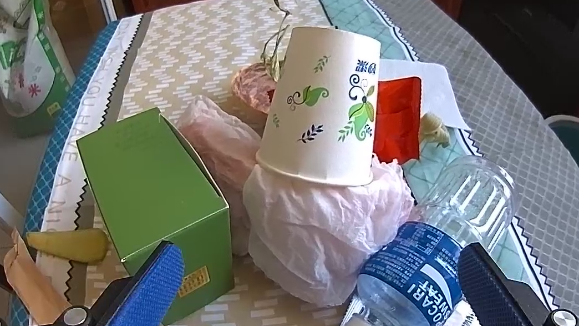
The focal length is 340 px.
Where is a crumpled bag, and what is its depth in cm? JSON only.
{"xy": [321, 230], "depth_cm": 18.1}
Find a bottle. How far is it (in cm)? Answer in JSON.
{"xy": [416, 281], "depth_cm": 17.0}
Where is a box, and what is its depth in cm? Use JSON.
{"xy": [161, 202], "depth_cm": 15.6}
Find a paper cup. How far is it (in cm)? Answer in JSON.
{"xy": [321, 102], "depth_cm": 17.4}
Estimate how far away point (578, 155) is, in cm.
47.0
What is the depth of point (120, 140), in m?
0.181
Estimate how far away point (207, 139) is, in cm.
21.7
